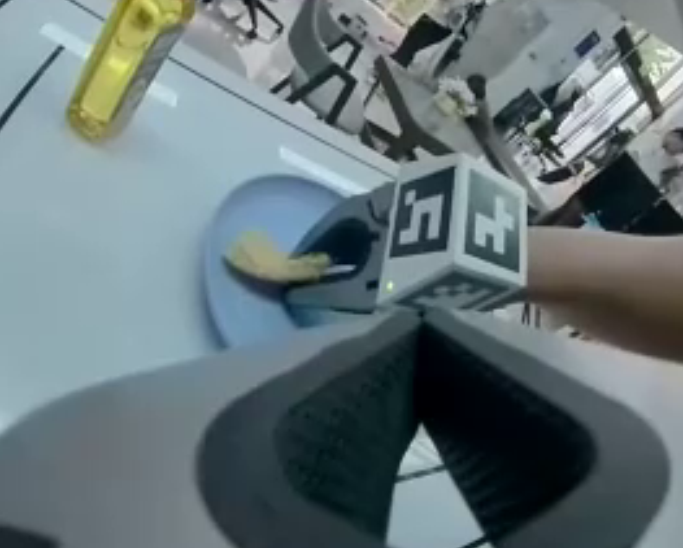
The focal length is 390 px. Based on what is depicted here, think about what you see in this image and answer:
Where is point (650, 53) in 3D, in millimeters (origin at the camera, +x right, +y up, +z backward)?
(3853, 2481, -3383)

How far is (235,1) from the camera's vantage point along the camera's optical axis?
2.360 meters

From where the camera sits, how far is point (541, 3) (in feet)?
11.112

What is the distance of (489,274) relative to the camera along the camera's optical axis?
0.215 m

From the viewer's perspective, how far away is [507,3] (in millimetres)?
3385

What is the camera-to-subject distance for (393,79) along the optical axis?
1514mm

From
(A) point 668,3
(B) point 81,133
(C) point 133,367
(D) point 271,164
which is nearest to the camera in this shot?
(C) point 133,367

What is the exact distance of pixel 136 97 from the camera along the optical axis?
0.289m

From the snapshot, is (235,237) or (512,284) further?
(235,237)

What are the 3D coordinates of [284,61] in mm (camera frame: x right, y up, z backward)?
(-443, 1421, -2441)

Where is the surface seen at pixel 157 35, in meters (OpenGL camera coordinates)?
(-0.138, 0.155, -0.235)

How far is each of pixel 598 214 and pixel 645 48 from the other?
327.1cm

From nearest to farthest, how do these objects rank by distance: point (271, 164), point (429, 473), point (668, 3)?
point (429, 473) → point (271, 164) → point (668, 3)

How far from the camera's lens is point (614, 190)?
6.943 ft

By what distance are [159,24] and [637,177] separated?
2.704 m

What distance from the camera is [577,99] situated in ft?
12.959

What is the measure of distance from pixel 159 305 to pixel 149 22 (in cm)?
19.9

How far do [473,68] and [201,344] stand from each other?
15.638 feet

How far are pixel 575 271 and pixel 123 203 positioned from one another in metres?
0.352

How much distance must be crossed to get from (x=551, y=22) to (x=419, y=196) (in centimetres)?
503.3

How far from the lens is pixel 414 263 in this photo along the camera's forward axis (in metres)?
0.226

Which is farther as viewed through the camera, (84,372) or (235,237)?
(235,237)
